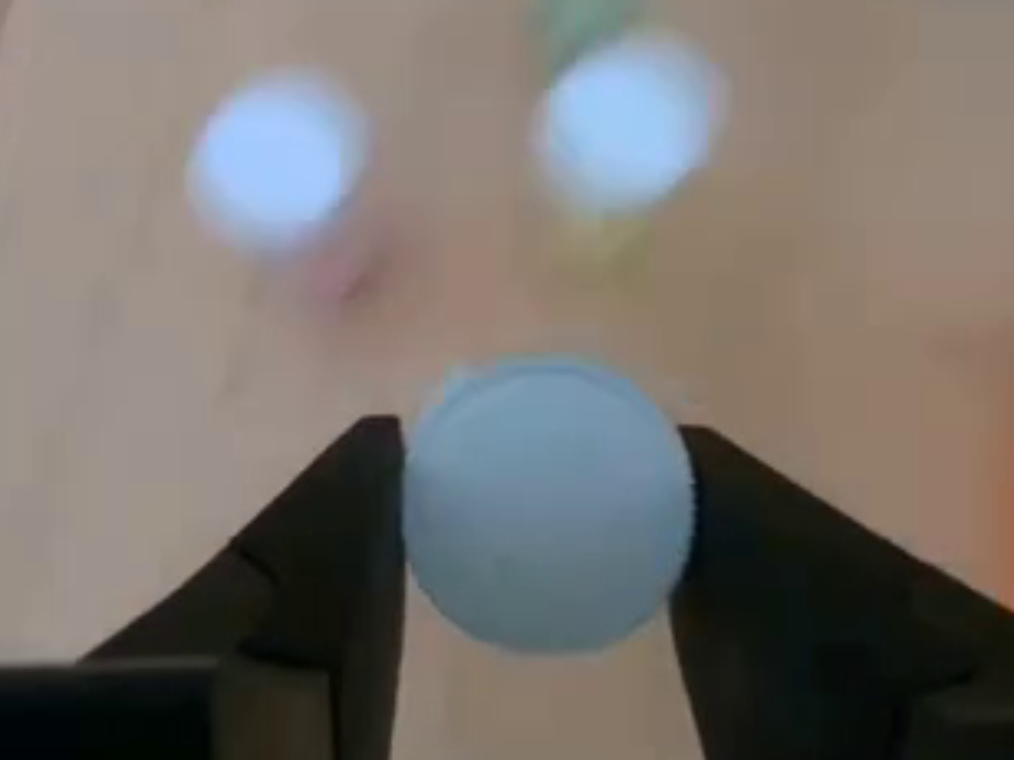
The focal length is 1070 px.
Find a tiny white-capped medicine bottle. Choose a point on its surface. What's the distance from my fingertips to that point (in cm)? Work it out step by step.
Where the fingertips would meet: at (552, 483), depth ≈ 11.0 cm
Tiny white-capped medicine bottle: at (544, 501), depth ≈ 9.0 cm
Ahead = object depth - fingertip depth = 9.0 - 11.0 = -2.0 cm
Right of the fingertips ≈ -0.2 cm
Down from the fingertips ≈ -0.2 cm
Straight-line distance = sqrt(ahead^2 + right^2 + down^2) = sqrt((-2.0)^2 + (-0.2)^2 + (-0.2)^2) = 2.0 cm
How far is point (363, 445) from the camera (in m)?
0.100
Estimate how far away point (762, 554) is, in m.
0.082
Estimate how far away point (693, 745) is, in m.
0.213
